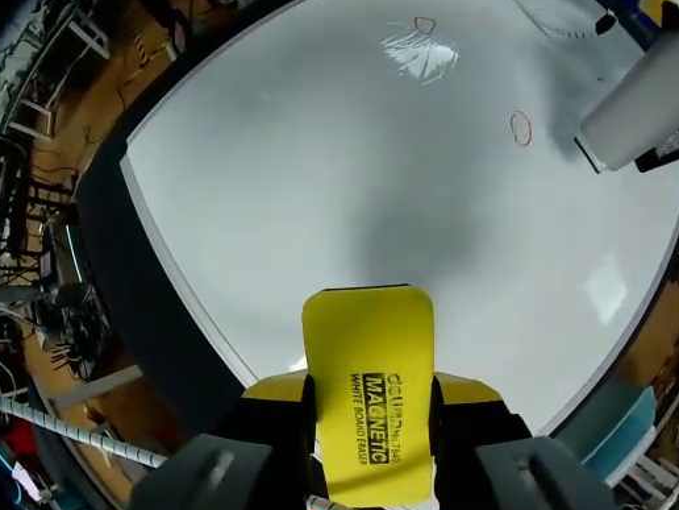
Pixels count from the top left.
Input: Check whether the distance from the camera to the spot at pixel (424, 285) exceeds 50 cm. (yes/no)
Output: No.
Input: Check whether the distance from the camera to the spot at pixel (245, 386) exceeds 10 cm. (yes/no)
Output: Yes.
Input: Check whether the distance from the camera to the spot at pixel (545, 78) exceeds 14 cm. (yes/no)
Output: Yes.
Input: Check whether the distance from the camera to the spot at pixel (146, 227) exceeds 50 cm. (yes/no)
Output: No.
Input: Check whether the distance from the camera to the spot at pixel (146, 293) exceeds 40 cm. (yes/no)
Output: No.
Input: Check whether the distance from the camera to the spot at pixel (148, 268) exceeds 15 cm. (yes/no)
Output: Yes.
